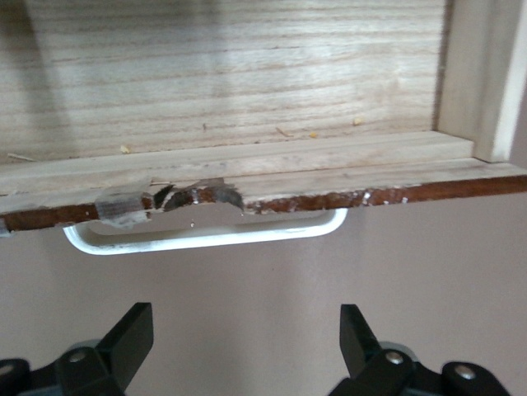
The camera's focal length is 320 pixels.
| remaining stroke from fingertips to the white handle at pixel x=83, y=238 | 51 mm |
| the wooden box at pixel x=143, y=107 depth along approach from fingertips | 74 mm |
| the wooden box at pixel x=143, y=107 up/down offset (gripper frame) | 123 mm up |
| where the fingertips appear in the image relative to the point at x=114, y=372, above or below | above |
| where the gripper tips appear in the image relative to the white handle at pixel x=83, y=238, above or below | below |
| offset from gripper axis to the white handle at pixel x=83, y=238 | 112 mm left, 33 mm up |
